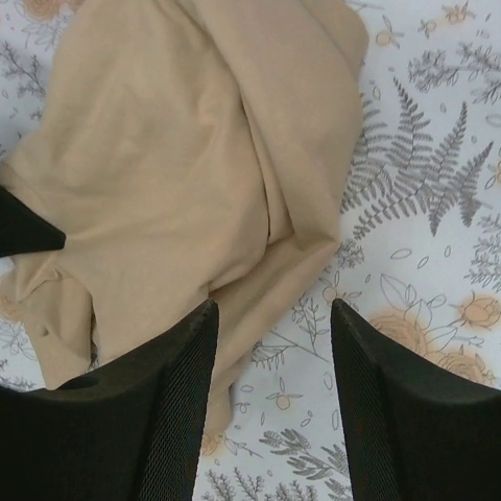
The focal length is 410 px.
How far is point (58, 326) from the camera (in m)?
0.289
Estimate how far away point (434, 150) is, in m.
0.240
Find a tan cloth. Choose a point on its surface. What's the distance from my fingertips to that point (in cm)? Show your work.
Where the fingertips would meet: at (273, 308), depth ~ 14.9 cm
Tan cloth: at (187, 157), depth ~ 22.3 cm
Forward = object depth - fingertip depth = 22.3 - 14.9 = 7.4 cm
Right of the fingertips ~ -4.7 cm
Down from the fingertips ~ -7.3 cm
Distance = sqrt(forward**2 + right**2 + down**2) = sqrt(7.4**2 + (-4.7)**2 + (-7.3)**2) = 11.4 cm
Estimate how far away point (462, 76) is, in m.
0.236
